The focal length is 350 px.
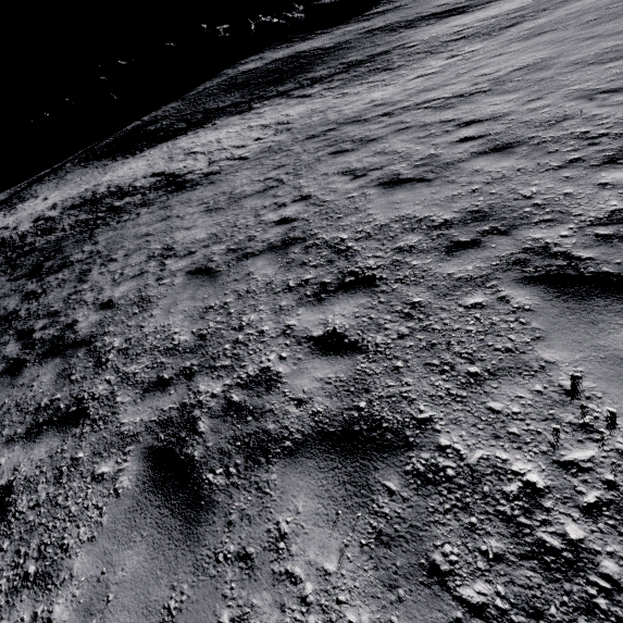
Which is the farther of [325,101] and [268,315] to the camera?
[325,101]

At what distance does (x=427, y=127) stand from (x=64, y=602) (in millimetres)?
10276

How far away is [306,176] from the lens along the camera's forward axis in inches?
360

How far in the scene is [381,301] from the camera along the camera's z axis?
3.96 metres

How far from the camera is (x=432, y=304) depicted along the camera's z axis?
360cm

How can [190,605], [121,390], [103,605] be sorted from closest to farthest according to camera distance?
1. [190,605]
2. [103,605]
3. [121,390]

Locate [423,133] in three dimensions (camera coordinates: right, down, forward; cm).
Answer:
(276, -441, 841)

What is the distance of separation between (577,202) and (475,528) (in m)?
3.83

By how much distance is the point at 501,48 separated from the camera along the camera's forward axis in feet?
46.7

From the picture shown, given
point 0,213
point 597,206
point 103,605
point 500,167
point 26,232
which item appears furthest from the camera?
point 0,213

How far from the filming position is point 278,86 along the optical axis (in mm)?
32340

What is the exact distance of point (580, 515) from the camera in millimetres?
1929

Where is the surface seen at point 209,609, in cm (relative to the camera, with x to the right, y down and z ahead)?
(-66, 191, 231)

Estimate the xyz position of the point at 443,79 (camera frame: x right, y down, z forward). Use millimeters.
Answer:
(5135, -9049, 13225)

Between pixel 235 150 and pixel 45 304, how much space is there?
40.5ft

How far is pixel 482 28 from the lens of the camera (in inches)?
824

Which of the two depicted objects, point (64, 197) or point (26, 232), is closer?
point (26, 232)

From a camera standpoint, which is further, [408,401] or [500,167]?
[500,167]

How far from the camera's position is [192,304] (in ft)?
18.8

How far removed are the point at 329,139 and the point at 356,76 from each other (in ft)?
52.0

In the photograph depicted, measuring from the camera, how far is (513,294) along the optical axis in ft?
10.8

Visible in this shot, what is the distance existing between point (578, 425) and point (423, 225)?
3.28 metres

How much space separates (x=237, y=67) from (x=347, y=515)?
58817 millimetres
